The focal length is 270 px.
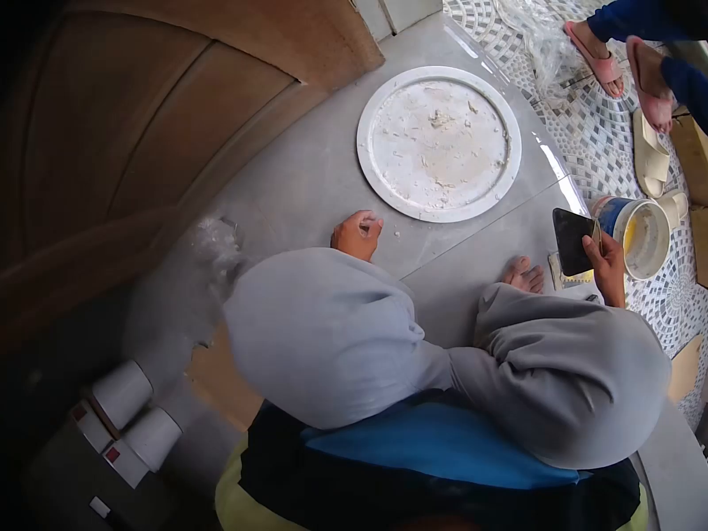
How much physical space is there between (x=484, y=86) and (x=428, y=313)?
46.5cm

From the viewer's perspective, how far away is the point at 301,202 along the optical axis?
56.2 cm

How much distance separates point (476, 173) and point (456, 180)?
0.041 m

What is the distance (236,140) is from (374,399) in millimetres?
487

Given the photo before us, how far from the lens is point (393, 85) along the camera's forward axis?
416 mm

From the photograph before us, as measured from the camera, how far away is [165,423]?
137.0cm

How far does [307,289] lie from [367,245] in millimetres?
305

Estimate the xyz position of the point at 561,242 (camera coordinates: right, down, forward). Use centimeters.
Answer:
(34.6, -4.4, 35.9)

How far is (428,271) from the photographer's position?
532 mm

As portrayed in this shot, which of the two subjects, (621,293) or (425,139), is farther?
(425,139)

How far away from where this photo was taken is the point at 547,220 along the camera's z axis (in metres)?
0.415

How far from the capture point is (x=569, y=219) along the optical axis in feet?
1.096

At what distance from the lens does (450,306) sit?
0.523 m

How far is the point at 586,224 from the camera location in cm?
30.8

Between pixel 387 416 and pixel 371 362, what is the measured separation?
0.274 feet

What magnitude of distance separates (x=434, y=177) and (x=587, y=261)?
1.016 feet

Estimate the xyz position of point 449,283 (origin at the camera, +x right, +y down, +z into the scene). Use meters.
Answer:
(0.191, 0.036, 0.519)

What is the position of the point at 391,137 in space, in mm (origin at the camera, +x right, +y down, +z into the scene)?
(64, -238, 460)

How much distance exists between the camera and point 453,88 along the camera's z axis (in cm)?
39.2
